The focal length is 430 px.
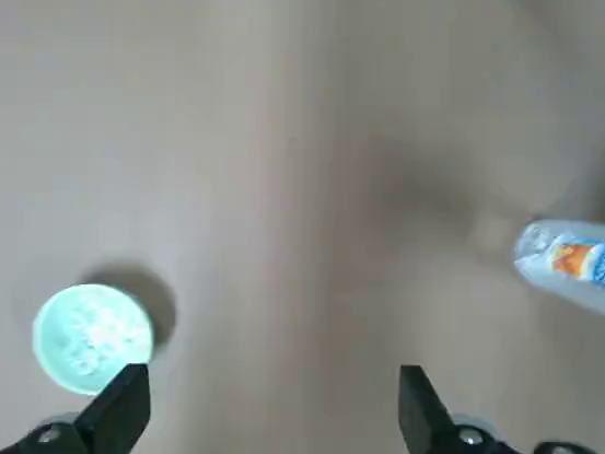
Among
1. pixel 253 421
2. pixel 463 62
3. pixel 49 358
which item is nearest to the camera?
pixel 49 358

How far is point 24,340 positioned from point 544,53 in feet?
2.50

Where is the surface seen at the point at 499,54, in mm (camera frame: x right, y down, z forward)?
(246, -216, 531)

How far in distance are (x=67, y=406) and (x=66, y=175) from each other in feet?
1.00

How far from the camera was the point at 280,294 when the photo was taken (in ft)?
1.81

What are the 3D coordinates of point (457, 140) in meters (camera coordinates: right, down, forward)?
(0.197, -0.109, 0.540)

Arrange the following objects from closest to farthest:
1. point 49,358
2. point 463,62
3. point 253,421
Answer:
point 49,358
point 463,62
point 253,421

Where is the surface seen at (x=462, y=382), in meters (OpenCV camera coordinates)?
(0.217, 0.211, 0.571)

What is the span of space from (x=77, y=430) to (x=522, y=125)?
580mm

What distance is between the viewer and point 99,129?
52.2 centimetres

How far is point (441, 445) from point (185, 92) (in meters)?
0.51

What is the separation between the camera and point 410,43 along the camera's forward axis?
526 millimetres

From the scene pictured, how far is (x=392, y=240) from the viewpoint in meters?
0.55

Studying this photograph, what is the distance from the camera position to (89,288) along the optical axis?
496 mm

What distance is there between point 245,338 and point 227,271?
0.302ft

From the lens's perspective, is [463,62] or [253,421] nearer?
[463,62]

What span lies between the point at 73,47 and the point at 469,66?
486 millimetres

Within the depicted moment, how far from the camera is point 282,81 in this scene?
1.721 feet

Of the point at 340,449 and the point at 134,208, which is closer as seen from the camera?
the point at 134,208

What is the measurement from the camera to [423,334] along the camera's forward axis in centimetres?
56.2

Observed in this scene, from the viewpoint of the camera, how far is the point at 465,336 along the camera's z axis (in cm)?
56.5

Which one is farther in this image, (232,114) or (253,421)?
(253,421)

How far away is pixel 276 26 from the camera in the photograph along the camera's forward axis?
0.52 m
